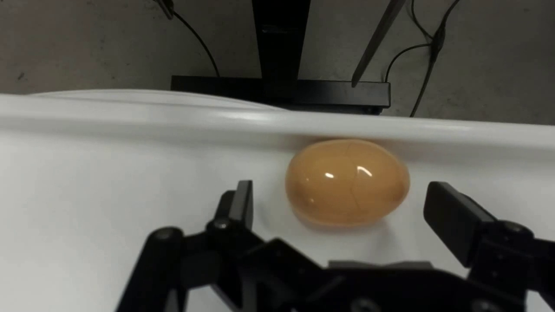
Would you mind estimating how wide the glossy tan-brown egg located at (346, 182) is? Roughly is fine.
68 millimetres
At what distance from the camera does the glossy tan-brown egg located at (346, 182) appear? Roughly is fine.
168 millimetres
